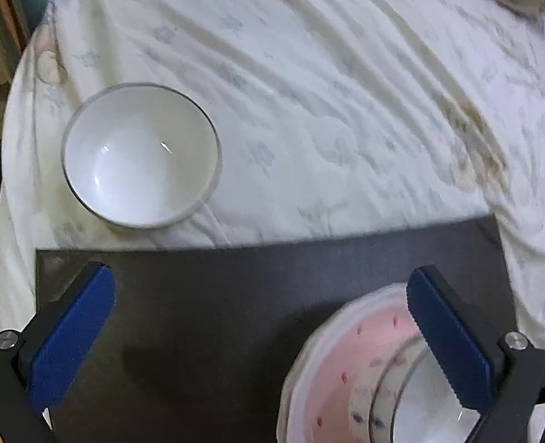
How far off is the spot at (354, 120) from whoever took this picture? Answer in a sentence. Along the camera's viewing axis, the spot at (354, 120) is 0.350 meters out.
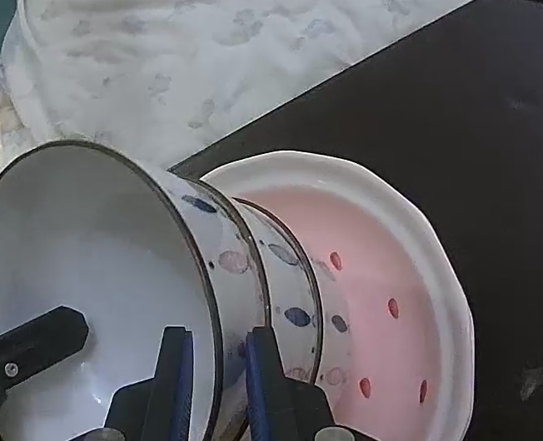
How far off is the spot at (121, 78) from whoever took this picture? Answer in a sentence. Along the camera's viewing axis, the spot at (121, 78) is 0.411 meters out.
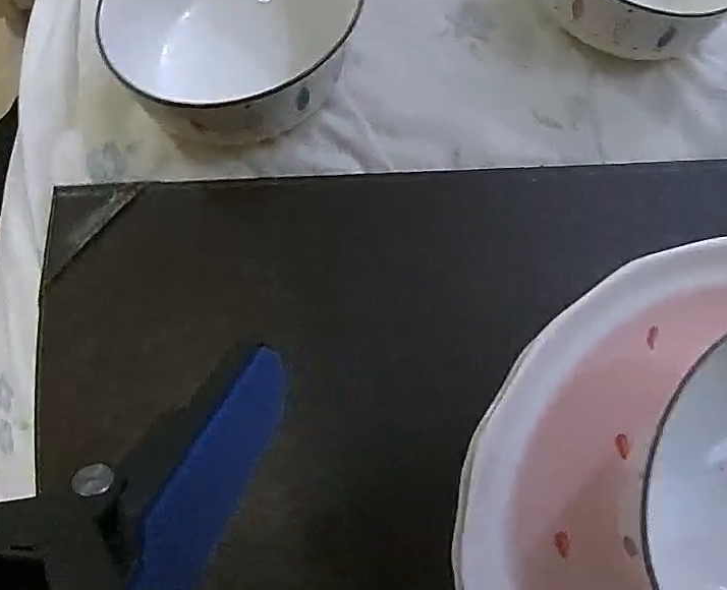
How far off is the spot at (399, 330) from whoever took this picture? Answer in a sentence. Along the camera's viewing axis, the spot at (399, 330) is 0.234 meters out.
